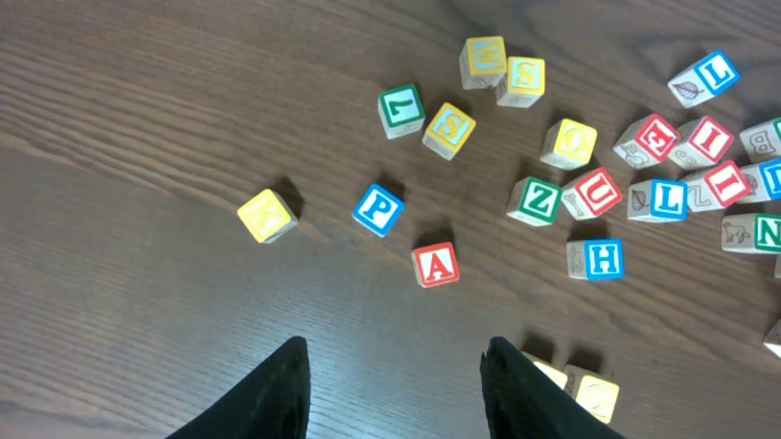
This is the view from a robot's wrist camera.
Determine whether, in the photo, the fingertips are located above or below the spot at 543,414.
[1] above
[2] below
[1]
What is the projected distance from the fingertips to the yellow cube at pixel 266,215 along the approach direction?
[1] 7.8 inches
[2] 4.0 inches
[1]
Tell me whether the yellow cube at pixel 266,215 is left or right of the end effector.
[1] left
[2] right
[1]
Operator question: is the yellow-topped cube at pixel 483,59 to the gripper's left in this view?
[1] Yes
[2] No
[2]
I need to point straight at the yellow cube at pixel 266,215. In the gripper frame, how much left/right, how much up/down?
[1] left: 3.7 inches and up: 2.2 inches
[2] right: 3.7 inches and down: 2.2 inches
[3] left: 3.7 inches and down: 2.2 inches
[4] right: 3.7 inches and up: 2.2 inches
[3]
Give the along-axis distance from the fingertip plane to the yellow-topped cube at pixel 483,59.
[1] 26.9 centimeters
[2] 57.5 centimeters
[1]
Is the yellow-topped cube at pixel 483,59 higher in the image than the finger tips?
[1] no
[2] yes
[2]
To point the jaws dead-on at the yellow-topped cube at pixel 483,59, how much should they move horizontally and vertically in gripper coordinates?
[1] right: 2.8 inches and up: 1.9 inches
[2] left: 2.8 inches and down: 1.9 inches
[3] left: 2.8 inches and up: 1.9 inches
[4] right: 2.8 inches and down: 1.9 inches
[1]
